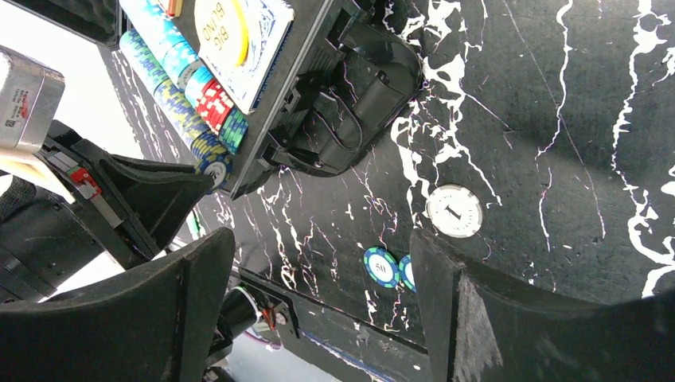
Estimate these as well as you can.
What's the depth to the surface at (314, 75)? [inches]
Its depth is about 9.2 in.

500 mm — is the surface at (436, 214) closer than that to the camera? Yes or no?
yes

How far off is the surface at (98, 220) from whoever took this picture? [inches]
About 8.0 in.

